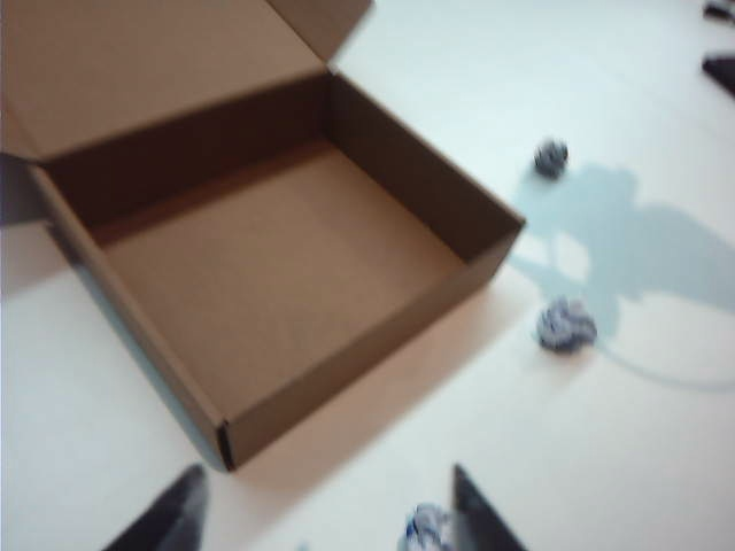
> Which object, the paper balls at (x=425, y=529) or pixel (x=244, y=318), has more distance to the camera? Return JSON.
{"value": "pixel (x=244, y=318)"}
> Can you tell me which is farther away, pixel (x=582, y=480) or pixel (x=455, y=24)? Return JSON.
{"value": "pixel (x=455, y=24)"}
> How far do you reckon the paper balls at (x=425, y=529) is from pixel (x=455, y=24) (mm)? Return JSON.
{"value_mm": 500}
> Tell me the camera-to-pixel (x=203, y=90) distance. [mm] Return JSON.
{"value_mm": 330}
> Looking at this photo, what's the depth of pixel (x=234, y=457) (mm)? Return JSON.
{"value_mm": 239}
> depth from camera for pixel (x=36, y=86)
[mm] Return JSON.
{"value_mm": 300}
